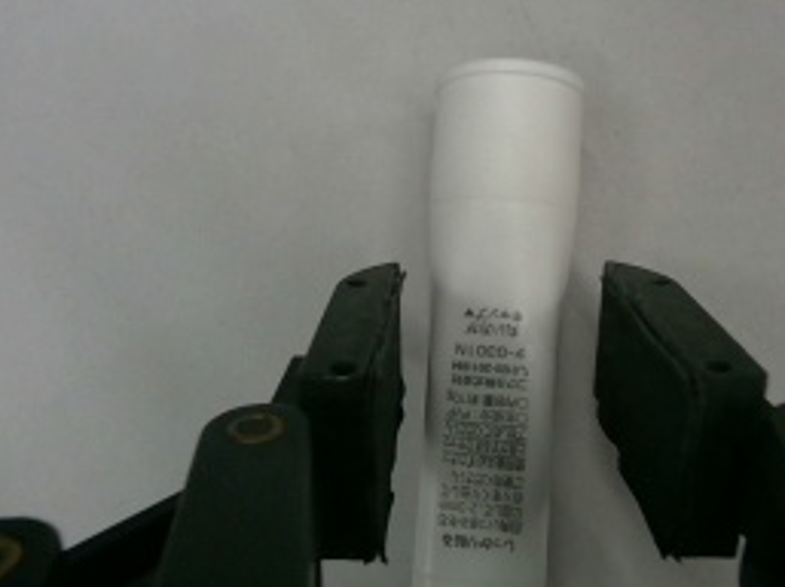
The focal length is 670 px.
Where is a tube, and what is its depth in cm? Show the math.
Location: (502, 331)
Opposite edges: (431, 346), (553, 353)
Size in the image = sqrt((553 - 431)**2 + (353 - 346)**2) = 122 px
Physical size ~ 1.8 cm
Distance from the camera = focal length * physical size / size in the image = 670 * 1.8 / 122 = 9.9 cm
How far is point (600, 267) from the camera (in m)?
0.119
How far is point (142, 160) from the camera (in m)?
0.128
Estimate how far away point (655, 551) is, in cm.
11.2
